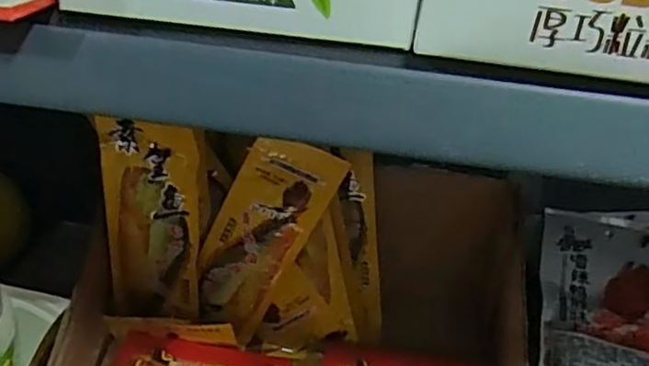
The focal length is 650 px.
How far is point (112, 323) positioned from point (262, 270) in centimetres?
14.7

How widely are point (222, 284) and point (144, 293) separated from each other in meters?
0.07

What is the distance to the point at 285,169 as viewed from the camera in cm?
50.1

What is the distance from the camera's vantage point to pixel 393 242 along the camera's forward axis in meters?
0.61

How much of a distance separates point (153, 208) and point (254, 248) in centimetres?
8.6

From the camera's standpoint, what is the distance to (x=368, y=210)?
56.5 centimetres

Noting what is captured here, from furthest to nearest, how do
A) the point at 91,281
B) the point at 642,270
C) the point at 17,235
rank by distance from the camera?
the point at 17,235
the point at 642,270
the point at 91,281

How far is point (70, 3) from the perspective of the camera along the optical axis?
22.5 cm

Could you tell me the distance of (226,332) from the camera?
53.2 cm

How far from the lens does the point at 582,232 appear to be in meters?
0.57

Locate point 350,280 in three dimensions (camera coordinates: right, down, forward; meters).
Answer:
(0.024, 0.089, 0.597)

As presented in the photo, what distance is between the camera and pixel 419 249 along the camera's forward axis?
59.7cm

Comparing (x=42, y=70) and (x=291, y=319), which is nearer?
(x=42, y=70)

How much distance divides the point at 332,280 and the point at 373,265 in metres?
0.05

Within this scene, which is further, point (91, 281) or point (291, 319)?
point (291, 319)

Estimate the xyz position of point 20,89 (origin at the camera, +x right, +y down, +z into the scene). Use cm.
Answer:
(-10.7, -3.3, 22.9)

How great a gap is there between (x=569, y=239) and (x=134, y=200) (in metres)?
0.37

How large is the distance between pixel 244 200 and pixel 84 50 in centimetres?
29.8

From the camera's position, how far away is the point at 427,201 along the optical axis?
1.937 ft

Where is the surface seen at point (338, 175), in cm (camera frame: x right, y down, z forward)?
(1.1, -0.6, 51.0)

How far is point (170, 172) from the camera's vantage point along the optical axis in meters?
0.50

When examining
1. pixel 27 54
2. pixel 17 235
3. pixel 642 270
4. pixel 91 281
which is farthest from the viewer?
pixel 17 235

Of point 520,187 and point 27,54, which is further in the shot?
point 520,187
